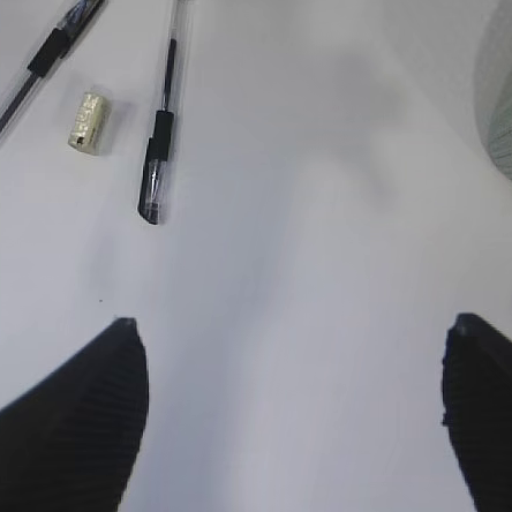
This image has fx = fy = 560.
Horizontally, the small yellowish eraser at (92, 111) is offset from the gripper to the left.
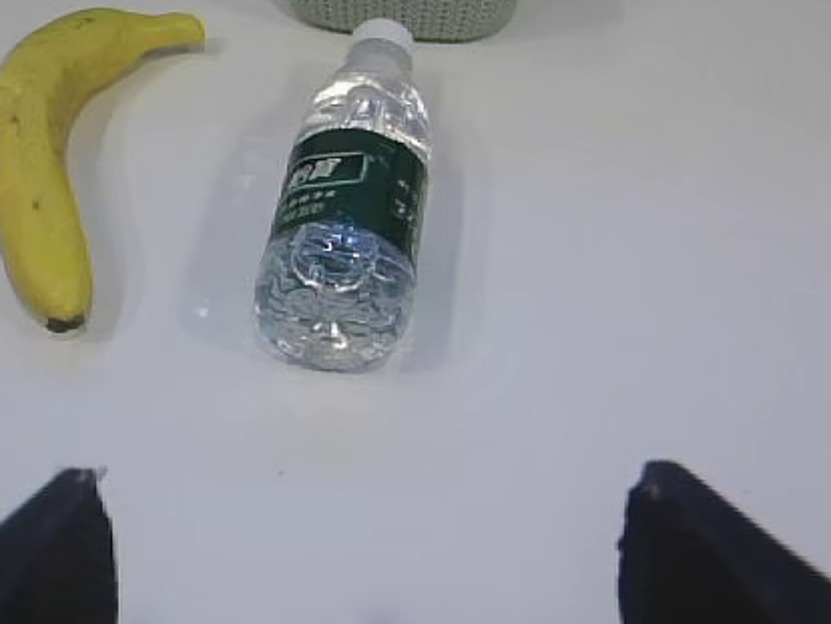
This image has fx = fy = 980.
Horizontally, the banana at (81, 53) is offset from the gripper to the left.
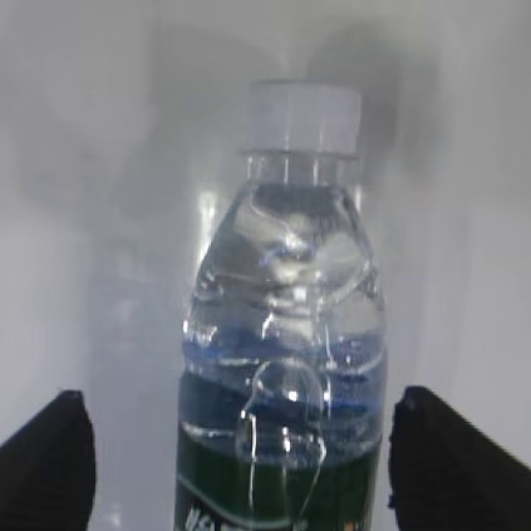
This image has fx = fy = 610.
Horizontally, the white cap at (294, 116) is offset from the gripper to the right.
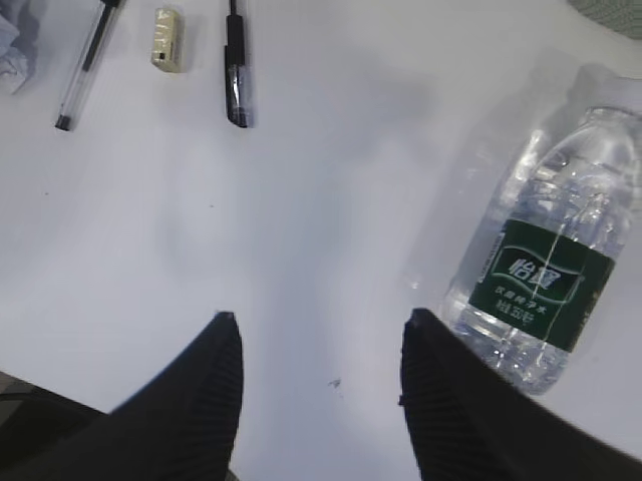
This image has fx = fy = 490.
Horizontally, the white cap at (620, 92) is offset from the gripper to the right.
